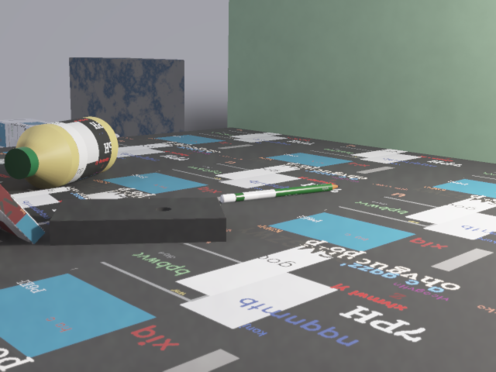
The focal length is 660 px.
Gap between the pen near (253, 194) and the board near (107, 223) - 5.6 centimeters
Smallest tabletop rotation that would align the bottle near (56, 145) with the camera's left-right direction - 73 deg
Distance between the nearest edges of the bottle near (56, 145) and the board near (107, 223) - 9.7 centimeters
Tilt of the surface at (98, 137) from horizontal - 63 deg
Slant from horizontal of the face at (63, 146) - 69 deg
